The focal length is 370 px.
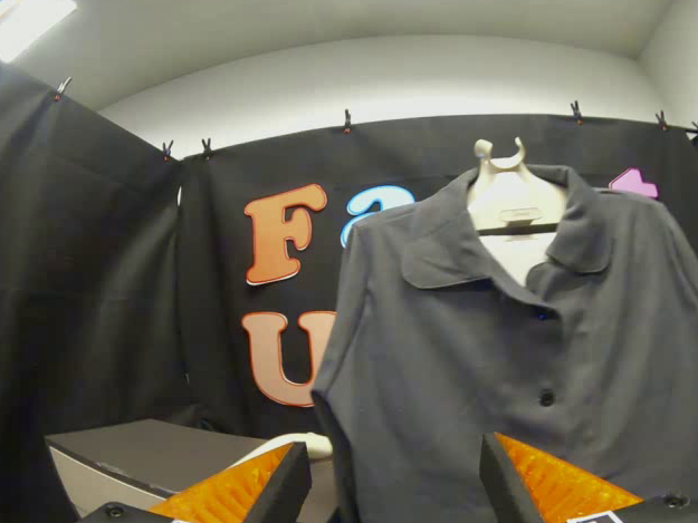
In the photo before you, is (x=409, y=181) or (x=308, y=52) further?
(x=308, y=52)

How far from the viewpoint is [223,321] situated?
1169 millimetres

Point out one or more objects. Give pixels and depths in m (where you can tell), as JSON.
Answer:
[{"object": "dark grey collared shirt", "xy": [520, 381], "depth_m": 0.297}, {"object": "pale mannequin-style hanger", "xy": [512, 197]}]

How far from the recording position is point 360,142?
3.961ft

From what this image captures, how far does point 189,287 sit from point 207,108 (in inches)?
49.90

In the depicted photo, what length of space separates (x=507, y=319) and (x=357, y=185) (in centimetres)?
90.2

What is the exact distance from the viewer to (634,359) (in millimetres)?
269

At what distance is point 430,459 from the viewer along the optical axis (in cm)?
29.5

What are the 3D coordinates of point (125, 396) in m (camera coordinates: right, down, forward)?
(-0.675, 0.424, 0.861)

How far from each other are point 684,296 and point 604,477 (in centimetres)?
23.6

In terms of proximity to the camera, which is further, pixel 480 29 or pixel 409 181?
pixel 480 29

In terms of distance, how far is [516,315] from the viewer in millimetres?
321

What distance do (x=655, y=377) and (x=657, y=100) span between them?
85.40 inches

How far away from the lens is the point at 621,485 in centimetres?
21.4

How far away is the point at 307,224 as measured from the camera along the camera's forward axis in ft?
3.777

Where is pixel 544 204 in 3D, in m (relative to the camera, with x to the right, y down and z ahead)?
(0.222, -0.081, 0.376)

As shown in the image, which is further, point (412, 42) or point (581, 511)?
point (412, 42)

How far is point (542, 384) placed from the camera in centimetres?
28.9
